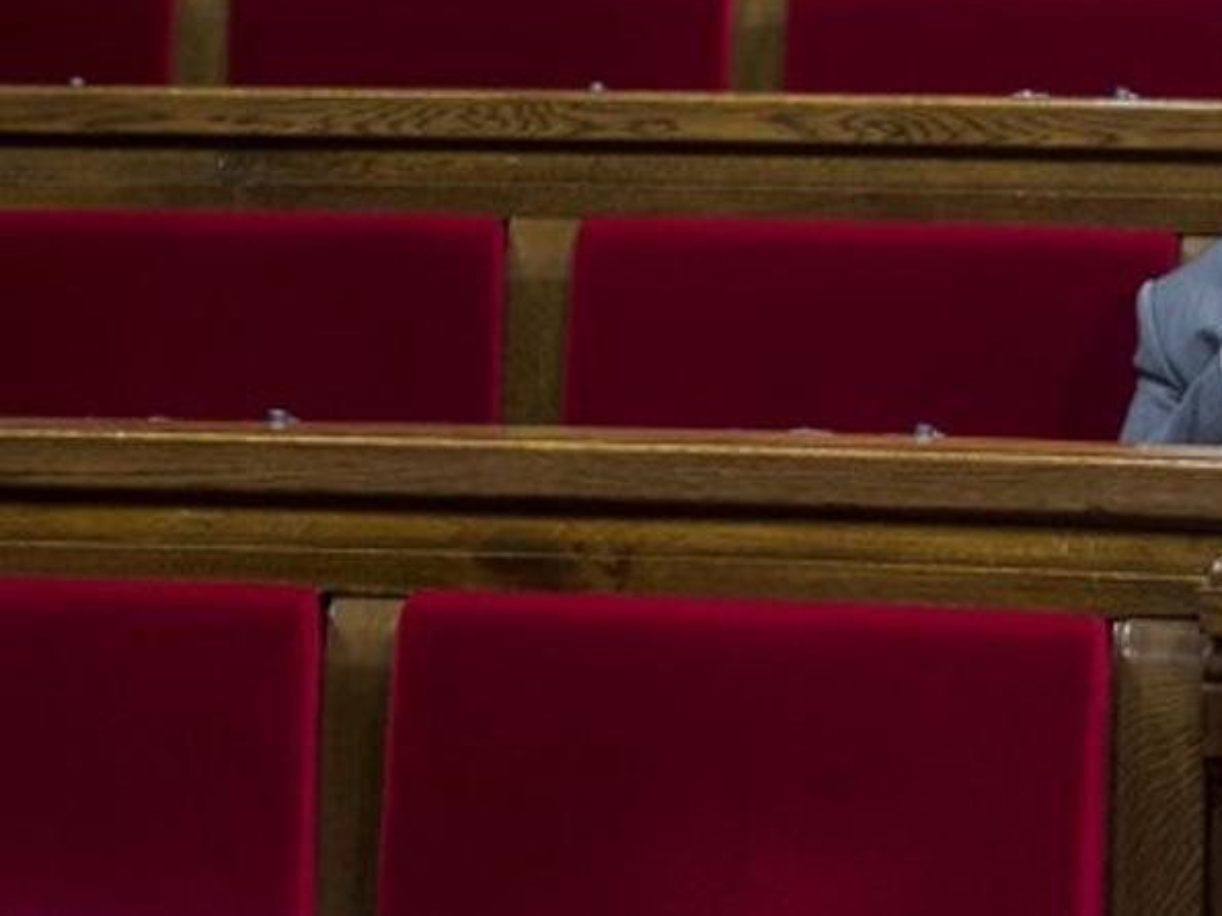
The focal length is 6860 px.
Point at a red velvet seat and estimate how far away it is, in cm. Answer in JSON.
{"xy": [742, 756], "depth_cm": 445.8}
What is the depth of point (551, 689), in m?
4.492
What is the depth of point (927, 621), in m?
4.455
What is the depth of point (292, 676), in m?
4.558
